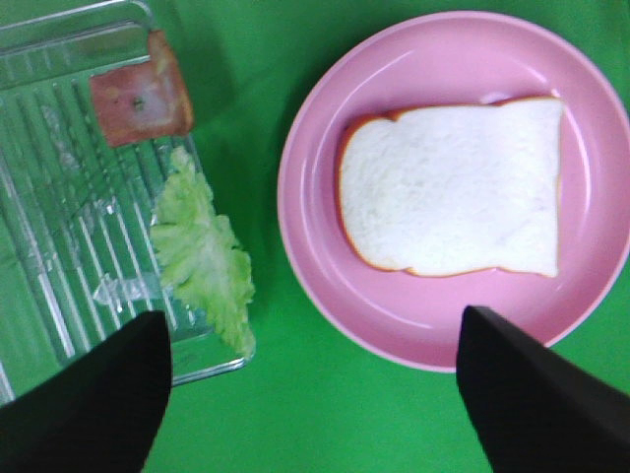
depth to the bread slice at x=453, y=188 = 27.7 centimetres
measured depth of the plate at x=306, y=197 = 28.9 centimetres
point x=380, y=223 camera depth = 28.2 centimetres
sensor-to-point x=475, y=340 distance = 11.0 centimetres
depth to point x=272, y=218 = 30.0 centimetres
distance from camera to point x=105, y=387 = 8.6 centimetres
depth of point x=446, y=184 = 27.6 centimetres
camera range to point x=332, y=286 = 29.2 centimetres
